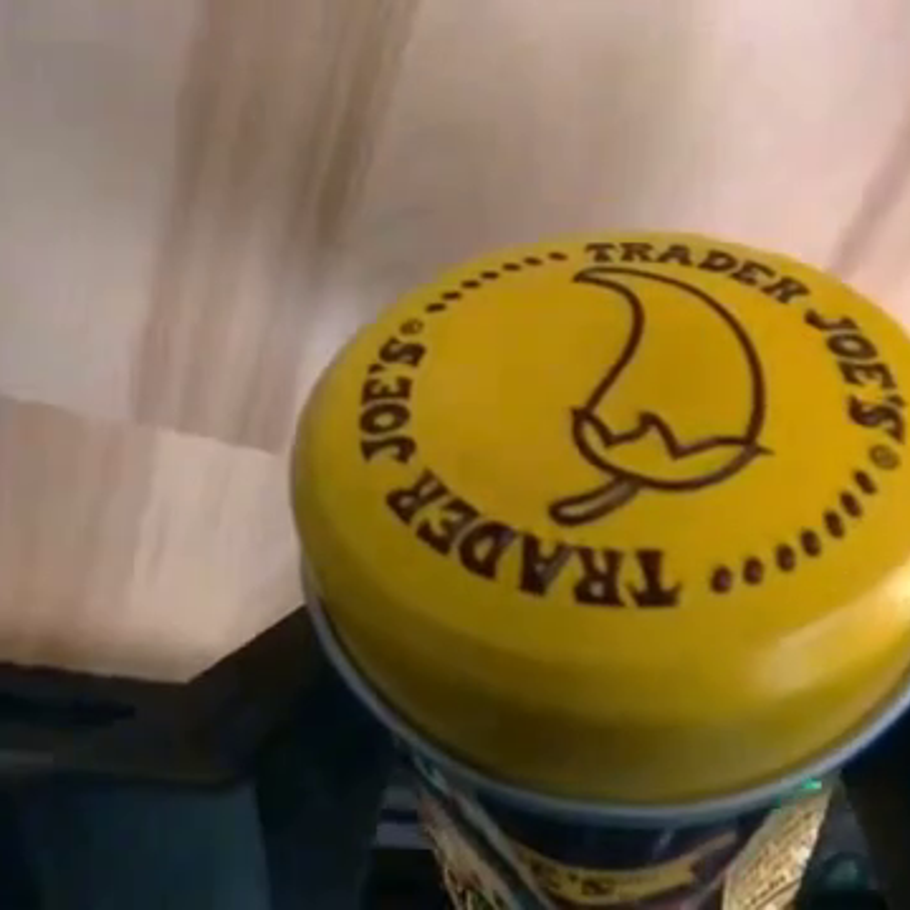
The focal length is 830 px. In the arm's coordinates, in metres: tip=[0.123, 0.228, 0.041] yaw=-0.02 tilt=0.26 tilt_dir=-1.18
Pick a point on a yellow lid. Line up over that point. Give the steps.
Yellow lid: at (628, 509)
Spot straight below the gripper: (569, 411)
Error right in the picture ≈ -0.008 m (measured parallel to the ground, though from here the point appears right of the landing spot)
Error up in the picture ≈ 0.040 m (measured parallel to the ground, though from here the point appears below the landing spot)
Picture right, in the arm's axes = (cos(yaw), sin(yaw)) = (cos(-0.02), sin(-0.02)) = (1.000, -0.020)
Picture up, in the arm's axes = (-sin(yaw), cos(yaw)) = (0.020, 1.000)
Move = error right * picture right + error up * picture up = -0.008 * (1.000, -0.020) + 0.040 * (0.020, 1.000) = (-0.007, 0.040) m
New position = tip + move = (0.123, 0.228) + (-0.007, 0.040) = (0.116, 0.268) m
Distance to move = sqrt((-0.007)^2 + 0.040^2) = 0.041 m
Lined up already (within 0.02 m)? 0.041 >= 0.02, so no
